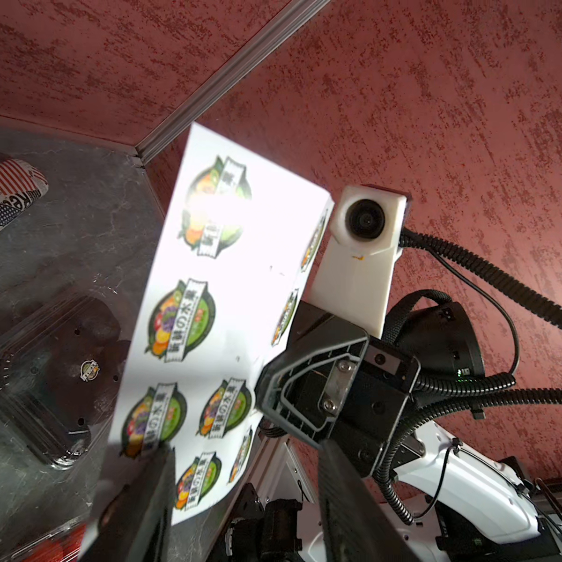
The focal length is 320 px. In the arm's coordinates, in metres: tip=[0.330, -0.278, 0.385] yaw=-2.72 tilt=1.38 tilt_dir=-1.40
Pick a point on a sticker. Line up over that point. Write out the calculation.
Sticker: at (218, 197)
Going straight down, the gripper lands at: (190, 472)
Error right in the picture ≈ -0.051 m, ignoring height (the point only appears right of the landing spot because of the viewpoint)
Error up in the picture ≈ 0.044 m
Picture right, in the arm's axes = (cos(yaw), sin(yaw)) = (cos(-2.72), sin(-2.72)) = (-0.912, -0.409)
Picture up, in the arm's axes = (-sin(yaw), cos(yaw)) = (0.409, -0.912)
Move = error right × picture right + error up × picture up = -0.051 × (-0.912, -0.409) + 0.044 × (0.409, -0.912) = (0.065, -0.019) m
New position = tip + move = (0.330, -0.278) + (0.065, -0.019) = (0.395, -0.297) m
Distance to move = √(0.065² + (-0.019)²) = 0.068 m
Already lined up (within 0.02 m)? 0.068 ≥ 0.02, so no
